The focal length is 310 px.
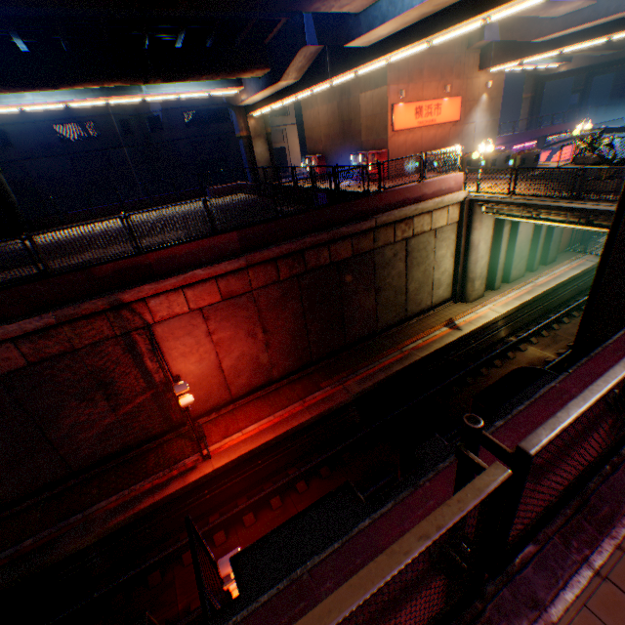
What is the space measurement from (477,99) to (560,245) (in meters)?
13.1

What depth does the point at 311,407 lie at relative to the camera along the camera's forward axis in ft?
42.6

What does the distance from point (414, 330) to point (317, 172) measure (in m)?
20.0

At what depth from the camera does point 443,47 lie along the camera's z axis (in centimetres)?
2161

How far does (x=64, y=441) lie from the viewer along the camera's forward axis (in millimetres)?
10828

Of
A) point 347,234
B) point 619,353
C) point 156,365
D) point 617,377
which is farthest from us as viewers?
point 347,234

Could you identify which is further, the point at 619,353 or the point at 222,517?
the point at 222,517

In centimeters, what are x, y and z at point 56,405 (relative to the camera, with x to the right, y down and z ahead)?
(-845, 307, 1030)

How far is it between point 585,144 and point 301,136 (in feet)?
132

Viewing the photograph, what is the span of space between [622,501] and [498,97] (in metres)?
32.3

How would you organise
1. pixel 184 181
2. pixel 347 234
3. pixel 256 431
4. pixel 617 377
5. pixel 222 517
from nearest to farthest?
pixel 617 377, pixel 222 517, pixel 256 431, pixel 347 234, pixel 184 181

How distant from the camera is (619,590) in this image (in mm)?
2580

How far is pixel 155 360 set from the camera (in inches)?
448

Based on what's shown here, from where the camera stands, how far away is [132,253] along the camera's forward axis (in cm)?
998

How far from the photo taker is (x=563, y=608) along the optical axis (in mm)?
2529

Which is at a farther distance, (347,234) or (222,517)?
(347,234)

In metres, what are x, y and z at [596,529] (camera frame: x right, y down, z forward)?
(2.68, 2.05, 2.95)

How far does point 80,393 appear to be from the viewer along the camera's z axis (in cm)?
1051

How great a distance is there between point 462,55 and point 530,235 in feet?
47.6

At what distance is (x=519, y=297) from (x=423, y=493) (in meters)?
19.6

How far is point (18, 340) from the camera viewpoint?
9.12m

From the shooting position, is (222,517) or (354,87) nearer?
(222,517)

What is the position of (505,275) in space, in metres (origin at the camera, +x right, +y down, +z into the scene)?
(12.23, -2.32, 19.81)
